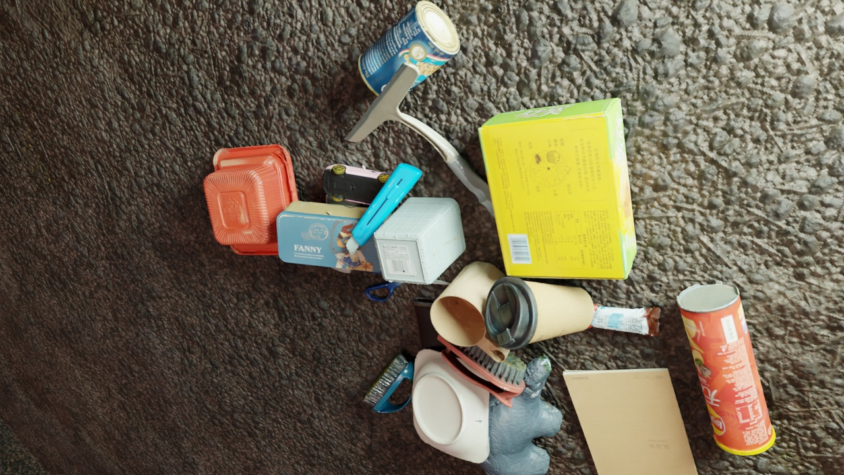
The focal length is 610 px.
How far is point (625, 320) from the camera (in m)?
0.80
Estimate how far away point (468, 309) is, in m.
0.82
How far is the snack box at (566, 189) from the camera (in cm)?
74.5
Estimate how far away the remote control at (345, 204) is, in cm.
97.5
